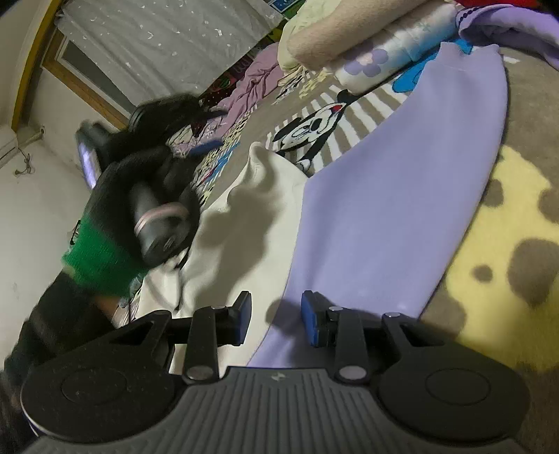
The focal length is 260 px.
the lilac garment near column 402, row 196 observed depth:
14.7 cm.
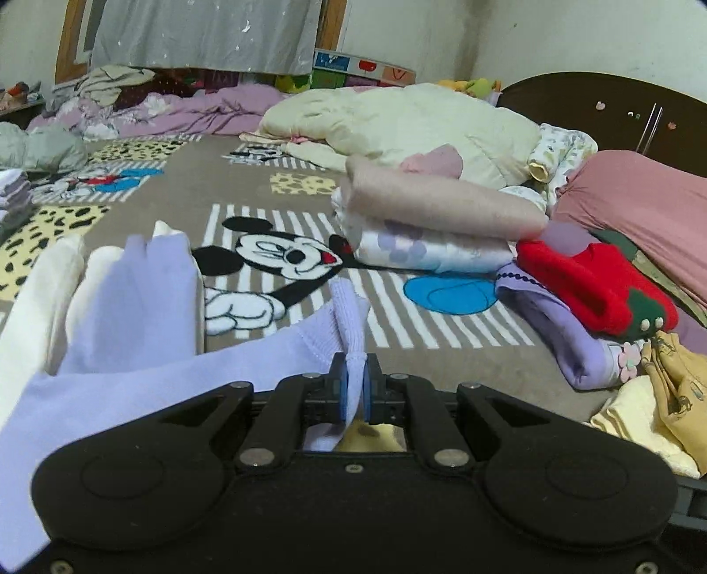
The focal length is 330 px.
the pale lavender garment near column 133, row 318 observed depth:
21.6 cm.
